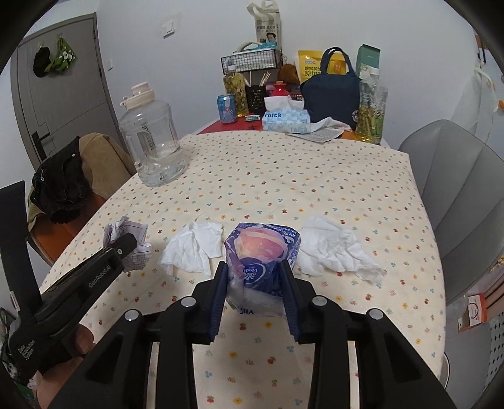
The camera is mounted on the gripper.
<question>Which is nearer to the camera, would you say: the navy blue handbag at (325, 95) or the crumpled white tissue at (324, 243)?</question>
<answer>the crumpled white tissue</answer>
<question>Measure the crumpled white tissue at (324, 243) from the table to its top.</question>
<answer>about 4.9 cm</answer>
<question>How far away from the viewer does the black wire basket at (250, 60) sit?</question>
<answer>about 63.8 cm</answer>
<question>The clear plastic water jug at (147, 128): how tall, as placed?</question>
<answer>about 20.7 cm</answer>
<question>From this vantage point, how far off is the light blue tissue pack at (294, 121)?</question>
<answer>about 48.8 cm</answer>
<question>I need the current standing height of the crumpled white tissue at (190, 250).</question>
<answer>about 2.4 cm</answer>
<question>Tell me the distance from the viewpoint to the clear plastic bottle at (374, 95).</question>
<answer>about 37.1 cm</answer>
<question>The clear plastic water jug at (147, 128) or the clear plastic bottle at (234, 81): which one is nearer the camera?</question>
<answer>the clear plastic water jug</answer>
